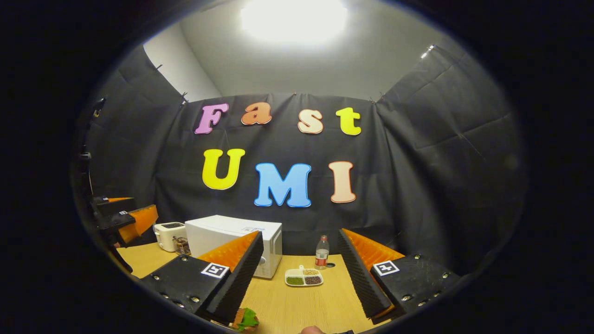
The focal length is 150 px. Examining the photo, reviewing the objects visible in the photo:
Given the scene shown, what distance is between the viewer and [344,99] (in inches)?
42.38

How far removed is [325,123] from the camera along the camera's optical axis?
0.999 m

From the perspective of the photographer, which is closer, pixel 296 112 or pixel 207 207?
pixel 207 207

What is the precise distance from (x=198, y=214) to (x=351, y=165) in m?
1.079

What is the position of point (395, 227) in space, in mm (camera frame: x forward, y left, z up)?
(745, -616, -418)

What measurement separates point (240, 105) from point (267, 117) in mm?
285

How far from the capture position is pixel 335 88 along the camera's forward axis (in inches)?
84.21

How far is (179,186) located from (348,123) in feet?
4.422

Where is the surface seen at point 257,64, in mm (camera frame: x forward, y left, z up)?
(1681, 637, 1854)

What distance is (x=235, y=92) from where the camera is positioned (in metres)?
2.256

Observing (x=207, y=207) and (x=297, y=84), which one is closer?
(x=207, y=207)

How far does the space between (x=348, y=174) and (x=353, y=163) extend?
0.092 metres

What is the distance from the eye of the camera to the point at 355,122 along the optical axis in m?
1.009

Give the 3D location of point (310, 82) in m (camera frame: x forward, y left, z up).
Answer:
(2.053, -0.183, 1.637)

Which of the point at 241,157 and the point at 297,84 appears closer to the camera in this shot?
the point at 241,157

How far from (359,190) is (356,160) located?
0.734 ft

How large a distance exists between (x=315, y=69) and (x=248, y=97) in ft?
4.770

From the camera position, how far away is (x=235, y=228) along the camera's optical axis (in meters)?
0.549

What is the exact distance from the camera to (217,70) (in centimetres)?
164.6

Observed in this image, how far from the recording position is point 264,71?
6.015 feet

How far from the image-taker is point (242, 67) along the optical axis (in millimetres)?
1720
